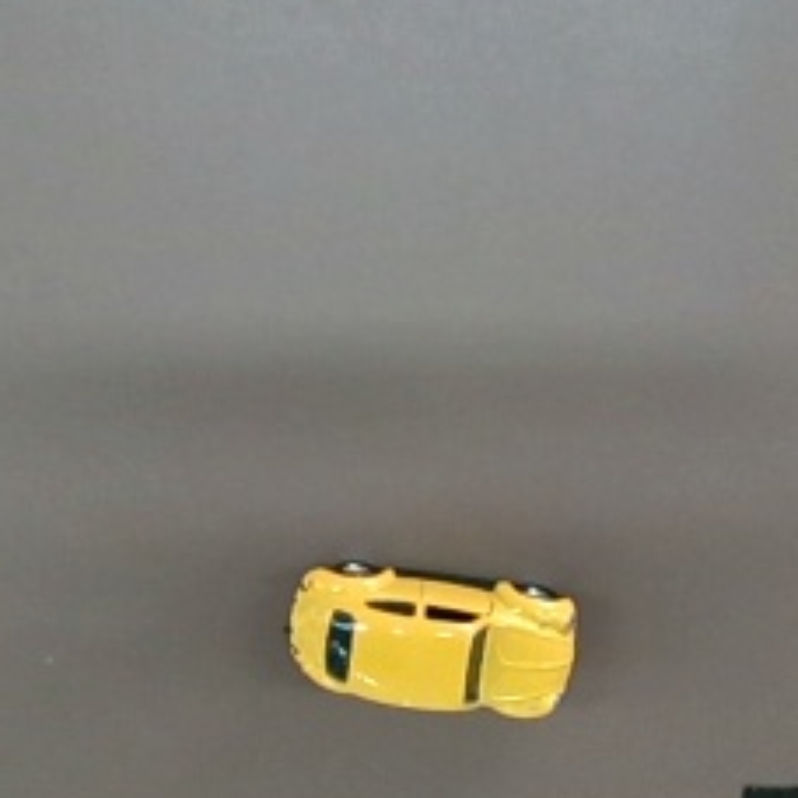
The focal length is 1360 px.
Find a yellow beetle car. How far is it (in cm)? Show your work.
Pixel: (432, 642)
Edge pixels: (287, 626), (576, 660)
Size in the image = sqrt((576 - 287)^2 + (660 - 626)^2) = 291 px
True size ≈ 10.8 cm
Depth = focal length * true size / size in the image = 1360 * 10.8 / 291 = 50.5 cm
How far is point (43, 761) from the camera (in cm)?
53.3
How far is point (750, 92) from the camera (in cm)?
49.5
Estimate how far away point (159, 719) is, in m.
0.529
